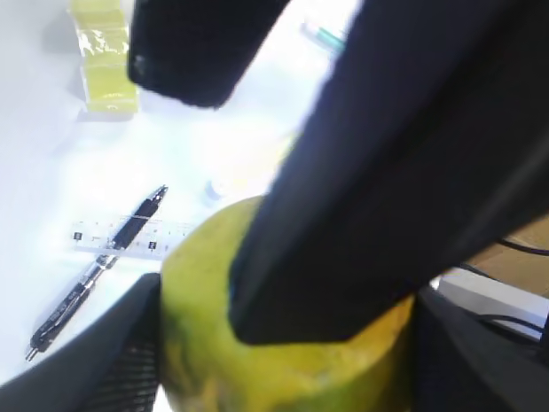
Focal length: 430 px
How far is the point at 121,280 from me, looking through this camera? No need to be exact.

31 cm.

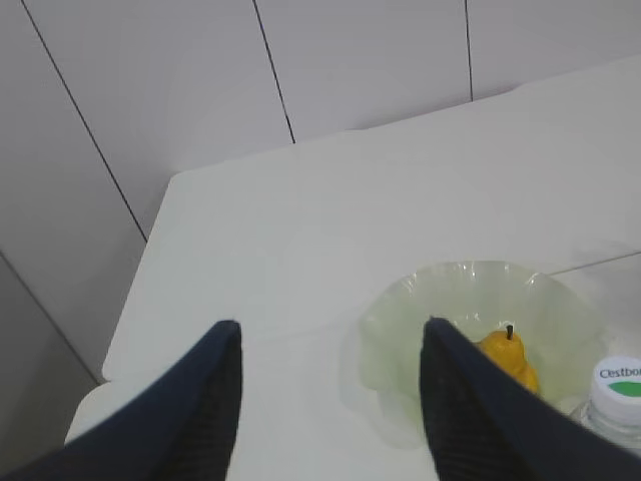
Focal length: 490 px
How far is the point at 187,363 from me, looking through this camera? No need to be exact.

9 cm.

